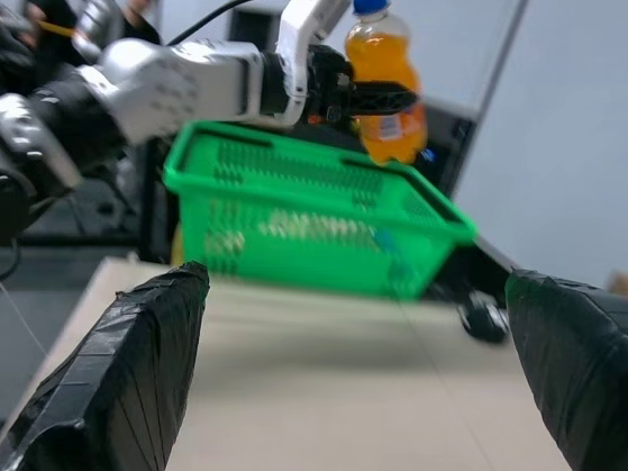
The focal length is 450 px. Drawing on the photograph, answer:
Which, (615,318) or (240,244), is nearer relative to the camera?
(615,318)

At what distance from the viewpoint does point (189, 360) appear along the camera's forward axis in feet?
0.288

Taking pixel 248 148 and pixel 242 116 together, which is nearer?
pixel 242 116

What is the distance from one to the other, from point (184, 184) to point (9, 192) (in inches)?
9.15

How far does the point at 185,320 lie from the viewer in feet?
0.277

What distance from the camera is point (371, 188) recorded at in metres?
0.767

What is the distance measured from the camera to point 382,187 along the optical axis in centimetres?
76.8

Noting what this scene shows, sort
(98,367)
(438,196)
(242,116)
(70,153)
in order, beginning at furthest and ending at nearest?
(438,196) > (242,116) > (70,153) > (98,367)

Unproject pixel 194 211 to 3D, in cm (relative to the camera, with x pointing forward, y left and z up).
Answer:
(51.7, 13.9, 2.7)

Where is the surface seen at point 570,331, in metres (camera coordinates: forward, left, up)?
(0.075, -0.044, -0.017)

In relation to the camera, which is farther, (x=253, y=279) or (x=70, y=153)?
(x=253, y=279)

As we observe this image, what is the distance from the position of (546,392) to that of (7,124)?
0.310m

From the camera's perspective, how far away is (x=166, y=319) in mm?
74

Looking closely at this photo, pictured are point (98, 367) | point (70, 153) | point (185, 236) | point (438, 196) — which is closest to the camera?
point (98, 367)

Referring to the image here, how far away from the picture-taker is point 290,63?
359 mm

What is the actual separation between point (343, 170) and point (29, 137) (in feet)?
1.741

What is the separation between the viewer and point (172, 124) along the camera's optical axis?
32.3 cm

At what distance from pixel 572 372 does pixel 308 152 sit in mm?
671

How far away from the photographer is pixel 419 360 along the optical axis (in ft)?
1.584

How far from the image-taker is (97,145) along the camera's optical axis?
293 millimetres

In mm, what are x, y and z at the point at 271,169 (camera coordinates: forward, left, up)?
(723, 69, 108)

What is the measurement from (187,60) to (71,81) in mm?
77

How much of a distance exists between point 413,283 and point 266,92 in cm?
33.6
